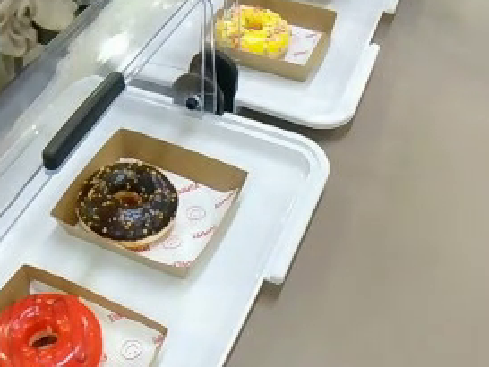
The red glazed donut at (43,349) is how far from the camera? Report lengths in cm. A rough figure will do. Roughly 49 centimeters
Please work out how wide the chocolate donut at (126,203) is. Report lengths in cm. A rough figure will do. Roughly 9 centimeters
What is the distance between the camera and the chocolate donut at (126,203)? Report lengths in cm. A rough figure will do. Roughly 59 centimeters
